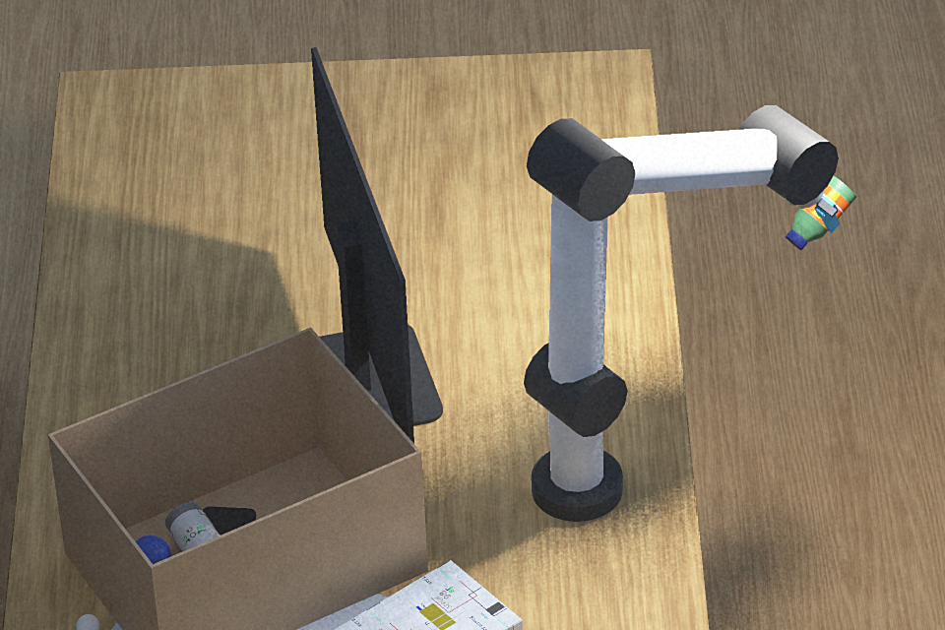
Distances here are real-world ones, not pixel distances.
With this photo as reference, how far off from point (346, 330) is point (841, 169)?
67.02 inches

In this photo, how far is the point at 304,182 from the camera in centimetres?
568.0

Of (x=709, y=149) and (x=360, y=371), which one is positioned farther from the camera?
(x=360, y=371)

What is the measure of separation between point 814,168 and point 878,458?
1.313 metres

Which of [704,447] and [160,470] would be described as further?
[704,447]

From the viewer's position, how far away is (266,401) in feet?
16.777

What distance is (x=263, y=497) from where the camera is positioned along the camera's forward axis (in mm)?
5146

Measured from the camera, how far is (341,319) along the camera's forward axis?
5434 mm

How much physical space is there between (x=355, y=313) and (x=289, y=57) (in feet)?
6.160

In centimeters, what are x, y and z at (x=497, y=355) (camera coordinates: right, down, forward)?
(3.6, 5.9, 536.1)

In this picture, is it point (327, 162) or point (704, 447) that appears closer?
point (327, 162)

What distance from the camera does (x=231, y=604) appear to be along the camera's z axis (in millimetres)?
4858

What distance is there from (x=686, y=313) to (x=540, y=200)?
2.758 feet

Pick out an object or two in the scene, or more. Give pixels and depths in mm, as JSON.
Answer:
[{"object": "monitor", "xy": [368, 278], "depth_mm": 5129}]

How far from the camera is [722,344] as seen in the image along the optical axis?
20.817ft

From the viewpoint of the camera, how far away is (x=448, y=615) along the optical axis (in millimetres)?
4925

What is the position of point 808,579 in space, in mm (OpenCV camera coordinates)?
(535, 420, 5908)

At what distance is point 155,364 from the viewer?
5.370 meters
